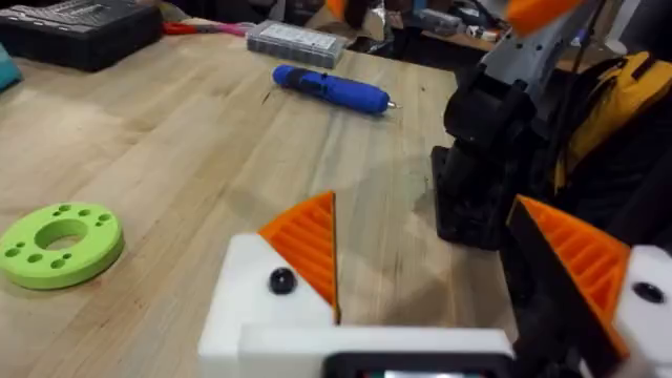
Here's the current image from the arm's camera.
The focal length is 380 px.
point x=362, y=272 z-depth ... 37.2 cm
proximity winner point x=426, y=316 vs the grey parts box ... point x=426, y=316
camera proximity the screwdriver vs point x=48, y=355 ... point x=48, y=355
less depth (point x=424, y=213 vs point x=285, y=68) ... point x=424, y=213
